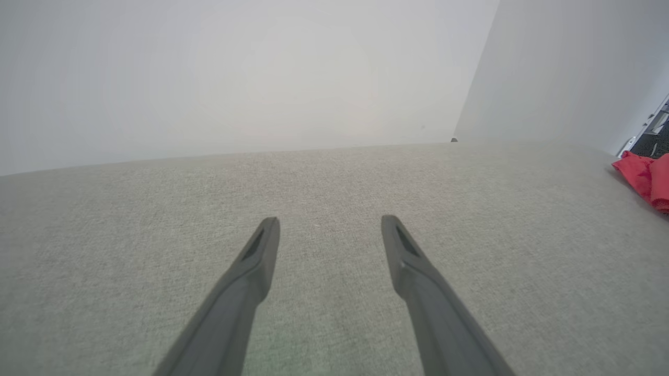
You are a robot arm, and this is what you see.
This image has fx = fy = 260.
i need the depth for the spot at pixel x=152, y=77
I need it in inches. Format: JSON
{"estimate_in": 16.5}
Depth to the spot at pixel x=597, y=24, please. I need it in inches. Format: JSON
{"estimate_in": 23.7}
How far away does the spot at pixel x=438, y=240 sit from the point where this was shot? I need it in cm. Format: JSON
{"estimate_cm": 20.6}
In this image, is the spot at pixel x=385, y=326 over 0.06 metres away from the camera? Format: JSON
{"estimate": true}
